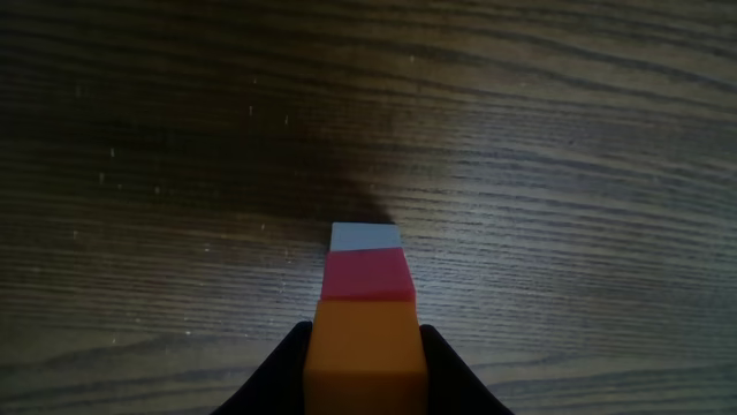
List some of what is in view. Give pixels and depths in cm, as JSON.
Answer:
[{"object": "red cube", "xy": [369, 277], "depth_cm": 10.7}]

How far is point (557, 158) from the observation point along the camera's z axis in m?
0.143

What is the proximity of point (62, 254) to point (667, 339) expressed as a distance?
10.51 inches

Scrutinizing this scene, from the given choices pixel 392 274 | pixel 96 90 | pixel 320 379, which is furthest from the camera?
pixel 96 90

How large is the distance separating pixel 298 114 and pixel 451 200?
0.067 meters

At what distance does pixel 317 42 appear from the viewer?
127mm

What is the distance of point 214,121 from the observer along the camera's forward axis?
13.4 centimetres

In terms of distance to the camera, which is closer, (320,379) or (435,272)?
(320,379)

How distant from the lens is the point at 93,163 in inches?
5.39

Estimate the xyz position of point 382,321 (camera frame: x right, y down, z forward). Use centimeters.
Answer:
(0.5, 2.7, 8.9)

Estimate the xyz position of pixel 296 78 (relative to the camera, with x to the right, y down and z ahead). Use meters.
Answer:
(-0.022, -0.045, 0.131)

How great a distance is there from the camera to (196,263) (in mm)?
151

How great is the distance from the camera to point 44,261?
148mm

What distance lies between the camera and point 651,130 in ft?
0.465

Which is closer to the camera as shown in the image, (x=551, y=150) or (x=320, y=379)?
(x=320, y=379)

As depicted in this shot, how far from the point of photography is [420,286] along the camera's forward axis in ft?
0.520

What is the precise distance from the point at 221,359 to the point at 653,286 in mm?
194

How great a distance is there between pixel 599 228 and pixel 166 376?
0.654ft
